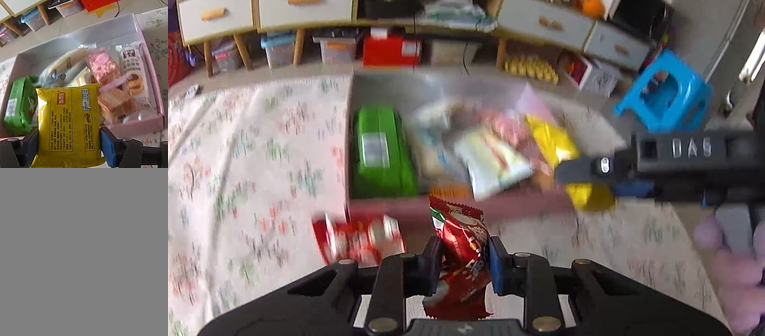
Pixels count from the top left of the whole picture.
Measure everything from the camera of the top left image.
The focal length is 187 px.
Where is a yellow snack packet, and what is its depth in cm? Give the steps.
Position in the image: (70, 126)
Edge pixels: (38, 129), (99, 125)
Span in the image = √((99 − 38)² + (129 − 125)²) = 61 px
True span ≈ 4.5 cm
Depth = focal length × true span ÷ span in the image = 187 × 4.5 ÷ 61 = 13.8 cm
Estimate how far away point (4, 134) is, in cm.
29.1
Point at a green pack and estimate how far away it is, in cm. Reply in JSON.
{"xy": [20, 106], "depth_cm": 28.9}
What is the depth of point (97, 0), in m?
0.961
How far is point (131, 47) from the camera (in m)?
0.267
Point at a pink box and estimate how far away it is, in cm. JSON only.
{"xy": [157, 119], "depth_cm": 18.1}
